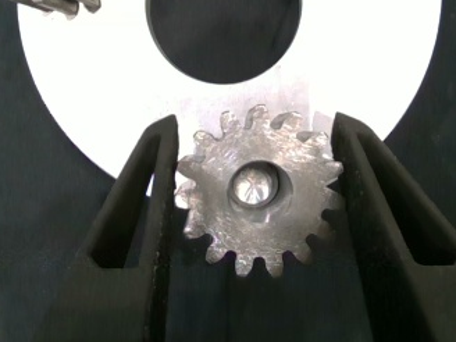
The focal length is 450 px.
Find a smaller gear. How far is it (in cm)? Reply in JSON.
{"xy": [256, 196], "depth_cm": 11.0}
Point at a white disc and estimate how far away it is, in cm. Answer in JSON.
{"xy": [352, 66], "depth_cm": 14.6}
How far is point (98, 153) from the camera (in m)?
0.157
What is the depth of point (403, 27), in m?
0.144
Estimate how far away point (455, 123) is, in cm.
15.2
